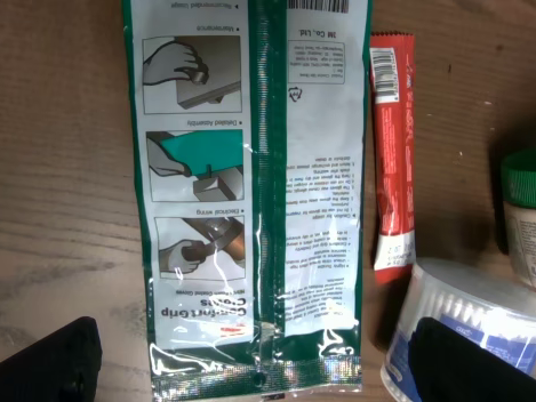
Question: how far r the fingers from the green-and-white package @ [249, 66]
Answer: 6 in

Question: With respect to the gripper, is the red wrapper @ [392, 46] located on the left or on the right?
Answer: Right

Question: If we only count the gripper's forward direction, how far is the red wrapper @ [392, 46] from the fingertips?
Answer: 7 in

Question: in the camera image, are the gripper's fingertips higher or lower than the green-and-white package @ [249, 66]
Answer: Lower

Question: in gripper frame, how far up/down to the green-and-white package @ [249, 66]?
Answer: 2 in up

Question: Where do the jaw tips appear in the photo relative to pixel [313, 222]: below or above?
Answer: Below

